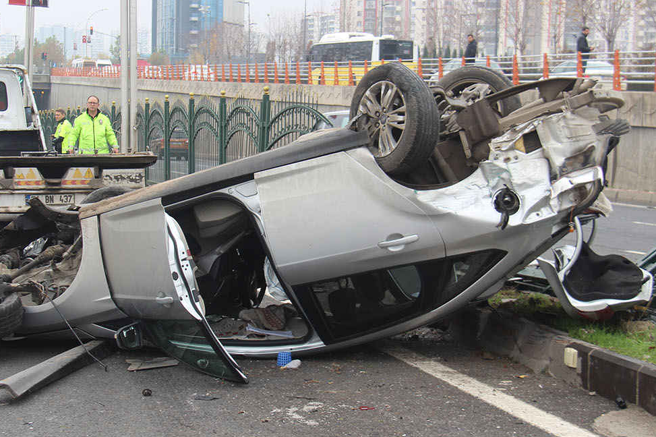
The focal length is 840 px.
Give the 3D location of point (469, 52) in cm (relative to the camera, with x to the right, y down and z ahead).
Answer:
(477, -561, 2865)

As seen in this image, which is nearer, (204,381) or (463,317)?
(204,381)

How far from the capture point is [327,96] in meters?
32.8

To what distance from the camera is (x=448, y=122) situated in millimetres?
5446

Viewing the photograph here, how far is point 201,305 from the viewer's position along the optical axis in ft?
16.4

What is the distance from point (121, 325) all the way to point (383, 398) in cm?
187

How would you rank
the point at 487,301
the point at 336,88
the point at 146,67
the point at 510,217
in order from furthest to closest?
the point at 146,67 > the point at 336,88 > the point at 487,301 > the point at 510,217

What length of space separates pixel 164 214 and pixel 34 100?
373 inches

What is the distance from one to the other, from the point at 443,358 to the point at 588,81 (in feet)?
6.57

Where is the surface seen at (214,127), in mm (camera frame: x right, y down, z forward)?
(-2053, -1634, 14979)

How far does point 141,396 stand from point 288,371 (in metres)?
0.96

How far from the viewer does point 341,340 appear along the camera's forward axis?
5.43 metres

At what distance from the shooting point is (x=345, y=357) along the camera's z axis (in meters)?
5.63

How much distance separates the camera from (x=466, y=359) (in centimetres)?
562

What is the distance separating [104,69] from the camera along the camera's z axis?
7459cm

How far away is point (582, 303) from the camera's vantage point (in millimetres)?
5213

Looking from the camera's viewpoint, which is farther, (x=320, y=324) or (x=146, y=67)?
(x=146, y=67)

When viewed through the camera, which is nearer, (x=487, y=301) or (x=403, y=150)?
(x=403, y=150)

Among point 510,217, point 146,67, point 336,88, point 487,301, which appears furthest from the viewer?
point 146,67

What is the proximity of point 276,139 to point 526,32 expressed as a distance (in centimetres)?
6711

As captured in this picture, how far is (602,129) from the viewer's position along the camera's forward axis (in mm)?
5045

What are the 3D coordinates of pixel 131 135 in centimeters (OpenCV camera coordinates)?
(-404, -172, 1702)

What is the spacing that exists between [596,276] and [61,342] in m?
3.75
